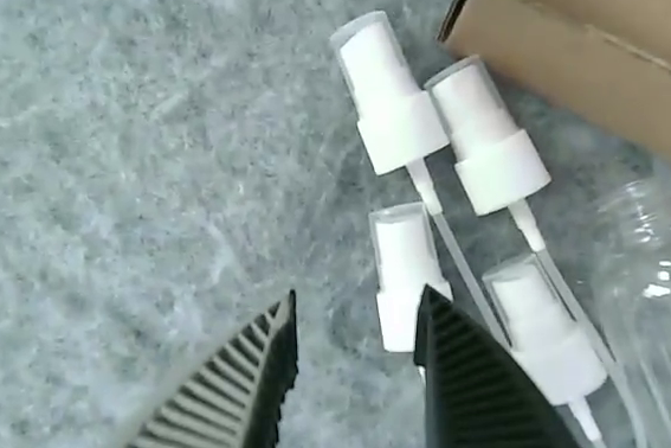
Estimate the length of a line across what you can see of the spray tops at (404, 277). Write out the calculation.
Real size ≈ 1.8 cm
Edges: (379, 281), (441, 272)
Size in the image = √((441 − 379)² + (281 − 272)²) = 63 px
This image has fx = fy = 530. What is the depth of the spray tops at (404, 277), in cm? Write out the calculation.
Depth = focal length × real size ÷ size in the image = 530 × 1.8 ÷ 63 = 15.1 cm
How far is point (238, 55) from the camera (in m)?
0.16
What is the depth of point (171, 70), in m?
0.16
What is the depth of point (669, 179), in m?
0.16
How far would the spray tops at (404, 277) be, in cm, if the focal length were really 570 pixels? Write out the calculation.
Depth = focal length × real size ÷ size in the image = 570 × 1.8 ÷ 63 = 16.3 cm
